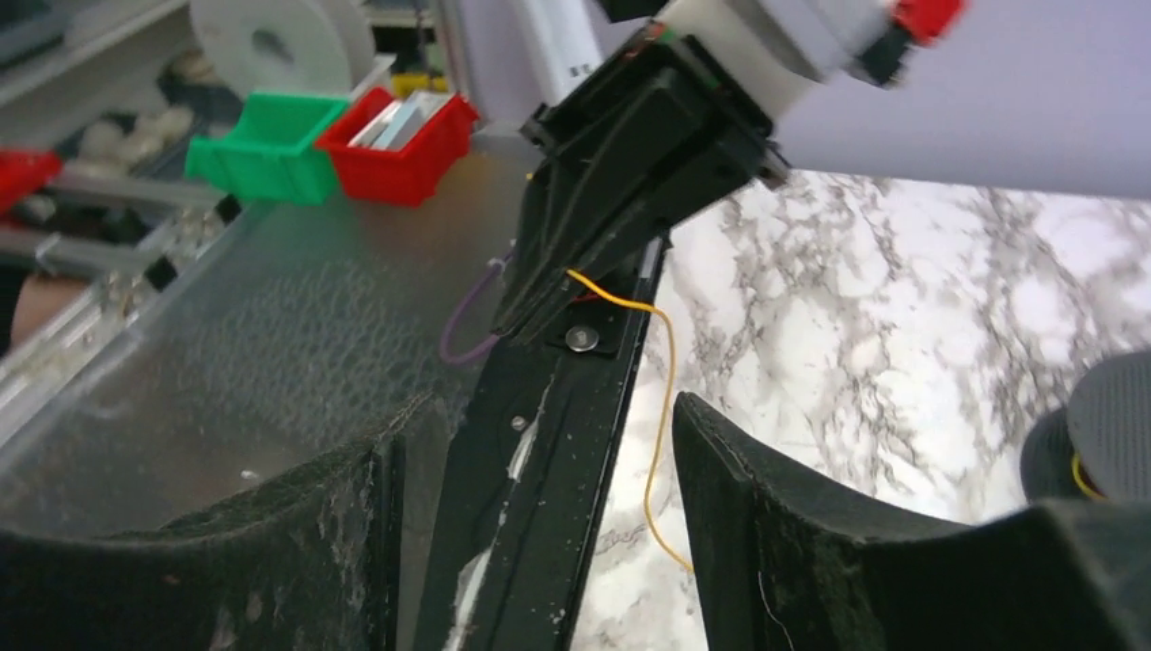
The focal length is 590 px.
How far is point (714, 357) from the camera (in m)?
0.52
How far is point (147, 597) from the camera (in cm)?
5.0
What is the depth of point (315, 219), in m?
0.69
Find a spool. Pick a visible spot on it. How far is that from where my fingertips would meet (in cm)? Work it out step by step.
Where the fingertips would meet: at (558, 404), depth ≈ 14.9 cm
Spool: at (285, 46), depth ≈ 70.1 cm
Forward = object depth - fingertip depth = 70.1 - 14.9 = 55.2 cm
Right of the fingertips ≈ -34.7 cm
Down from the fingertips ≈ -35.9 cm
Straight-line distance = sqrt(forward^2 + right^2 + down^2) = sqrt(55.2^2 + (-34.7)^2 + (-35.9)^2) = 74.4 cm
